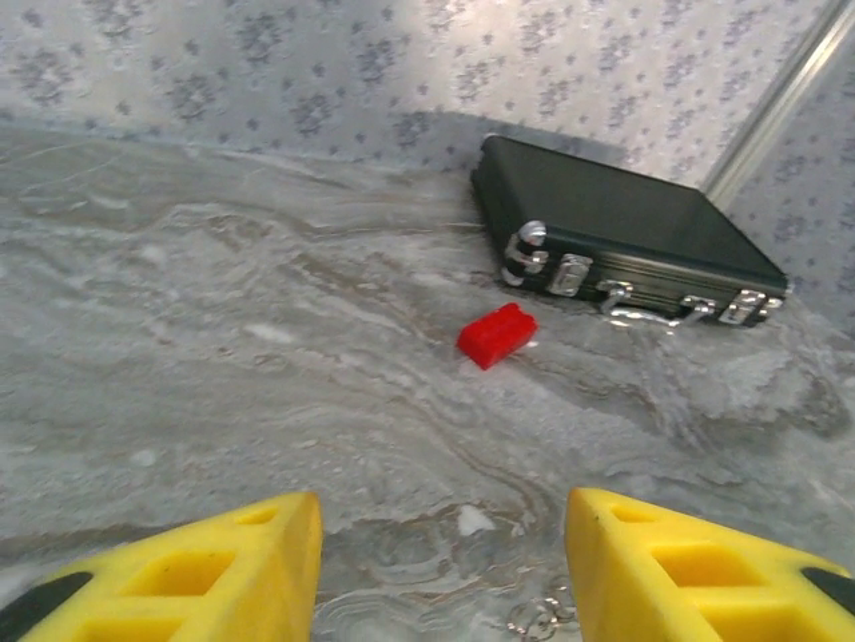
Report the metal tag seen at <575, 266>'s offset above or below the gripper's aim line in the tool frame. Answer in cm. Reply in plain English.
The up/down offset of the metal tag seen at <575, 266> from the tool axis, in the gripper frame, is 8.0 centimeters down.
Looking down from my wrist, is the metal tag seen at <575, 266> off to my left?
no
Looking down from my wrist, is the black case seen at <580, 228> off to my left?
no
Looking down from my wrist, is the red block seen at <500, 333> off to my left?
no
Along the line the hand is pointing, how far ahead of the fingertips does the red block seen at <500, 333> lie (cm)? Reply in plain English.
The red block seen at <500, 333> lies ahead of the gripper tips, along the gripper axis, by 28.8 centimeters.
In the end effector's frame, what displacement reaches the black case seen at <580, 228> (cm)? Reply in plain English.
The fingertips will meet the black case seen at <580, 228> after a gripper-frame move of 12.3 centimeters to the right, 5.2 centimeters down and 38.3 centimeters forward.
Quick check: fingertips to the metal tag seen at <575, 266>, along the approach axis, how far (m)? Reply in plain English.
The approach depth from the fingertips to the metal tag seen at <575, 266> is about 0.360 meters.
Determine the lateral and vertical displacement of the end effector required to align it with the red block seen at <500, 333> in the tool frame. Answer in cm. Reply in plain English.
Aligning the claw with the red block seen at <500, 333> in the tool frame takes 4.6 centimeters to the right and 10.8 centimeters down.
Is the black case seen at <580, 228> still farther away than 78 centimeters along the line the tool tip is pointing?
no
